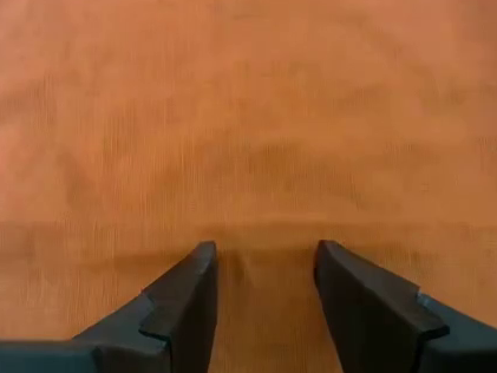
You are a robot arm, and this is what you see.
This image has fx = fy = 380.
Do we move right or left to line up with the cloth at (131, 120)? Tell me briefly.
Confirmed: left.
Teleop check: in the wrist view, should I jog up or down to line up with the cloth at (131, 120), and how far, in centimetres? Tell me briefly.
3.7cm up in the wrist view.
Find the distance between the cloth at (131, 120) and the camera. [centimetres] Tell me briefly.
Looks like 12.5cm.
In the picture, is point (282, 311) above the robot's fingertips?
No.
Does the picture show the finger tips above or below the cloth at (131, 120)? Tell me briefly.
In the picture, the finger tips are below the cloth at (131, 120).
